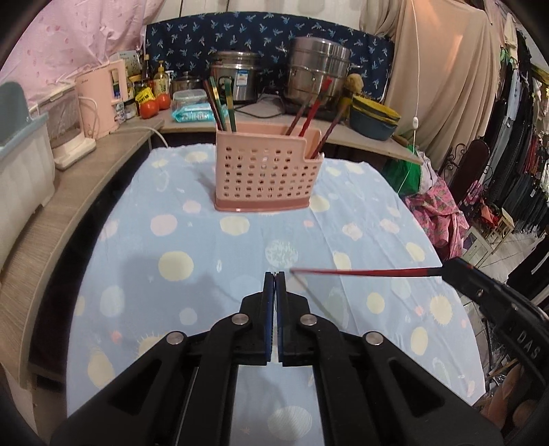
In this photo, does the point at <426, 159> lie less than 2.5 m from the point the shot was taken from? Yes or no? Yes
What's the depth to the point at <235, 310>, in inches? The distance between the lens and the point at <235, 310> is 9.8 in.
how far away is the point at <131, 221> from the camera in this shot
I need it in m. The camera is separated from the point at <131, 221> by 0.312 m.
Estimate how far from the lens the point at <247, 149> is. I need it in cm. The z-distance from the camera to the point at <247, 149> is 30.0 cm.
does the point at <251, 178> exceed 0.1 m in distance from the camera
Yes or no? Yes
